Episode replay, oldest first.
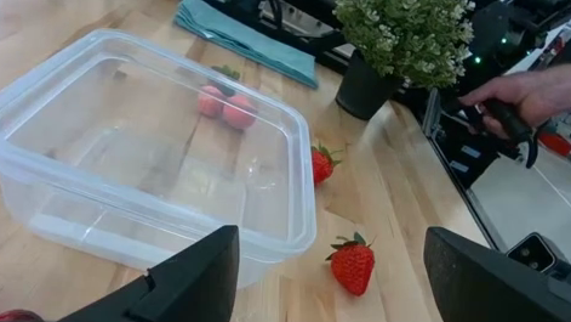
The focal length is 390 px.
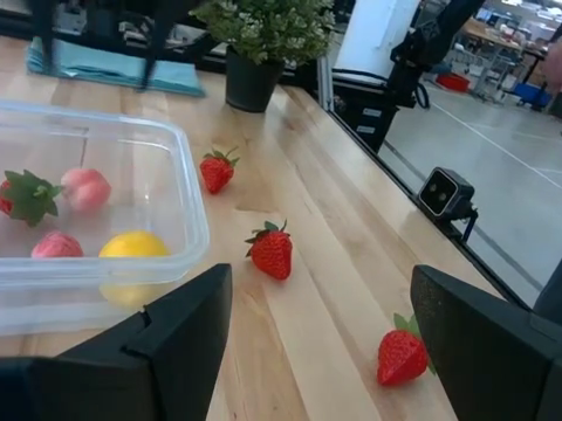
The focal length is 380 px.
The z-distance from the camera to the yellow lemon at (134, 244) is 227mm.
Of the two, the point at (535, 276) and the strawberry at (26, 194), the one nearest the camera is the strawberry at (26, 194).
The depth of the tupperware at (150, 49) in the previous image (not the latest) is 317mm.
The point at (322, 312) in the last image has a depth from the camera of 279mm.
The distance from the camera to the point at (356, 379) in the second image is 239mm.
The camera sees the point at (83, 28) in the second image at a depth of 623mm.
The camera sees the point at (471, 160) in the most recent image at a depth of 2954mm.
